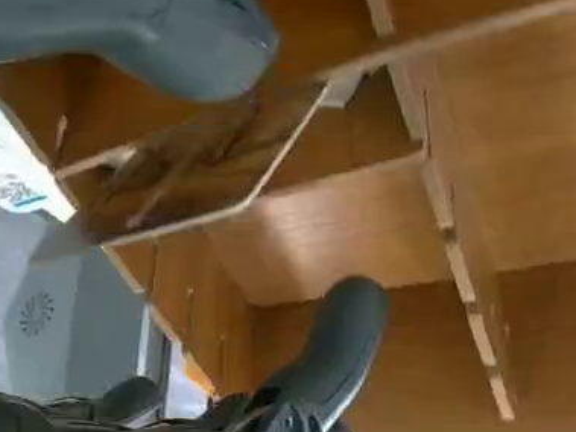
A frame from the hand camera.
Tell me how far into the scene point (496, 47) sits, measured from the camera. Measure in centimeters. approx. 18.1 cm
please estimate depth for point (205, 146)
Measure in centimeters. approx. 14.3 cm
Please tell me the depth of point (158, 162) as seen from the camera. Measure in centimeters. approx. 14.7 cm
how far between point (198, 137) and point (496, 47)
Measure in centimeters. approx. 8.4 cm
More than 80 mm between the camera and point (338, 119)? yes
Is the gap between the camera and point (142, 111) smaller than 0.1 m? no
